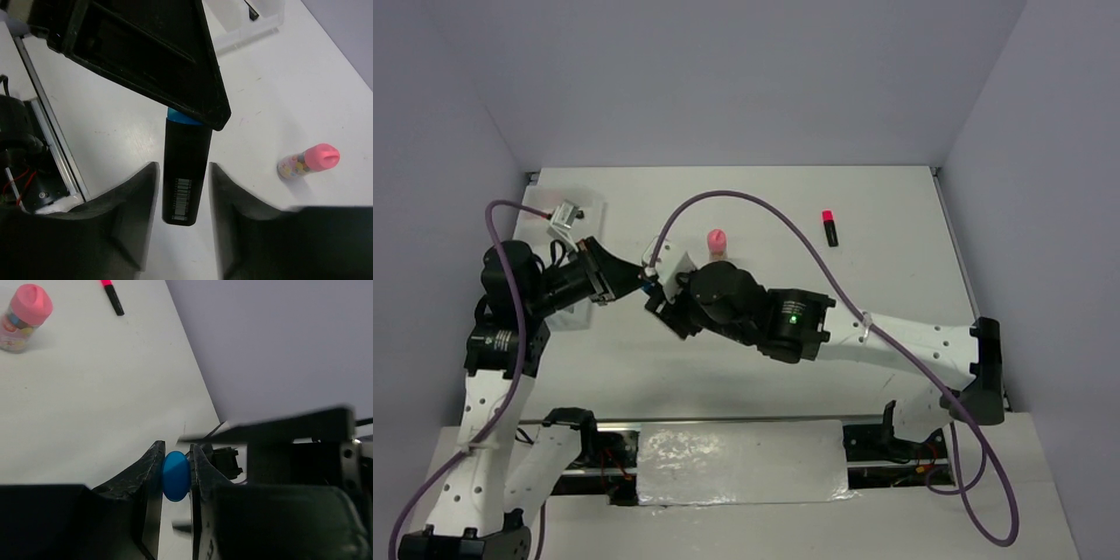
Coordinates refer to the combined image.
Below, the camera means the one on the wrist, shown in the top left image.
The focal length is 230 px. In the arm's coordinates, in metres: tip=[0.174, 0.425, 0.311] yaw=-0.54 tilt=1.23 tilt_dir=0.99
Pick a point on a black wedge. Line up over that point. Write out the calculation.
Black wedge: pixel (146, 58)
Spot straight below the gripper: (182, 167)
Error right in the image: about -0.024 m
Error up in the image: about 0.043 m
Image right, in the arm's axes = (cos(yaw), sin(yaw)) = (cos(-0.54), sin(-0.54)) = (0.858, -0.514)
Image up, in the arm's axes = (-sin(yaw), cos(yaw)) = (0.514, 0.858)
Move = error right * image right + error up * image up = -0.024 * (0.858, -0.514) + 0.043 * (0.514, 0.858) = (0.002, 0.049) m
Target = tip + move = (0.174, 0.425) + (0.002, 0.049) = (0.176, 0.474) m
Distance to move = sqrt(0.002^2 + 0.049^2) = 0.049 m
Lined up before moving (within 0.02 m)? 0.049 >= 0.02, so no
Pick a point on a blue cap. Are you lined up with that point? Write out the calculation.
Blue cap: pixel (179, 117)
Spot straight below the gripper: (182, 167)
Error right in the image: about -0.005 m
Error up in the image: about 0.024 m
Image right, in the arm's axes = (cos(yaw), sin(yaw)) = (cos(-0.54), sin(-0.54)) = (0.858, -0.514)
Image up, in the arm's axes = (-sin(yaw), cos(yaw)) = (0.514, 0.858)
Move = error right * image right + error up * image up = -0.005 * (0.858, -0.514) + 0.024 * (0.514, 0.858) = (0.008, 0.023) m
Target = tip + move = (0.174, 0.425) + (0.008, 0.023) = (0.182, 0.448) m
Distance to move = sqrt(0.008^2 + 0.023^2) = 0.024 m
Lined up (within 0.02 m)? 0.024 >= 0.02, so no
